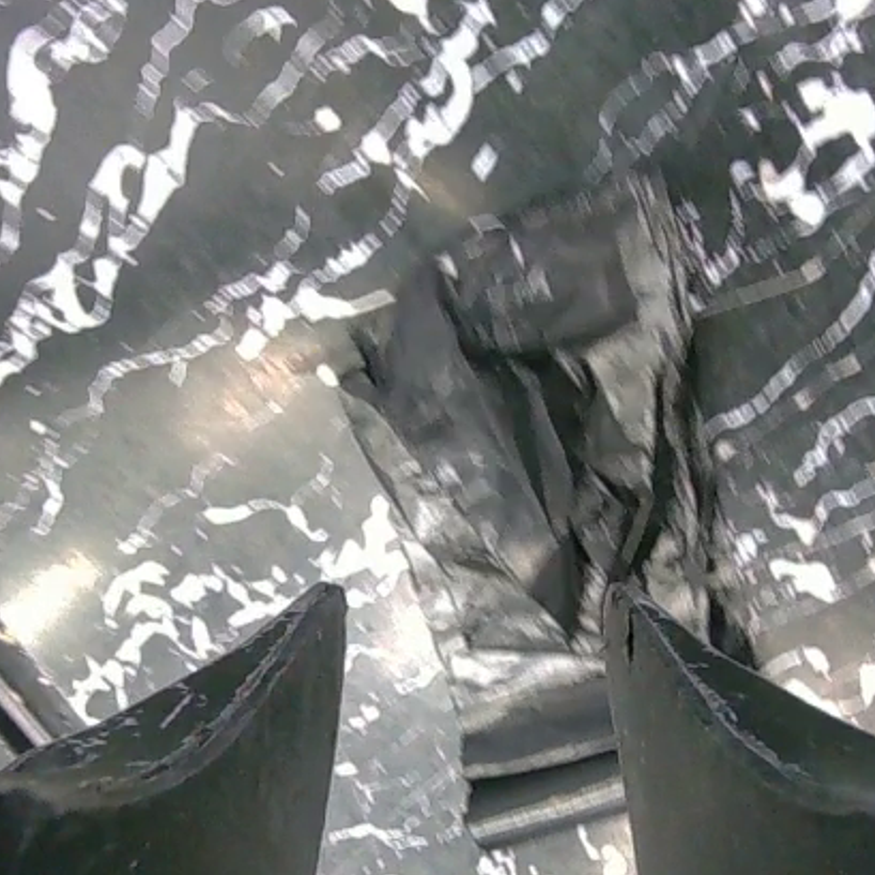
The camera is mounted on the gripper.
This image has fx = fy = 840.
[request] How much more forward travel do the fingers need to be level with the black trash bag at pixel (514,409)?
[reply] approximately 13.6 centimeters
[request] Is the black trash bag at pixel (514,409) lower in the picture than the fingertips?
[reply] no
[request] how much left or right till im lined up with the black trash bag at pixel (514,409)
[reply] 1.2 centimeters to the right
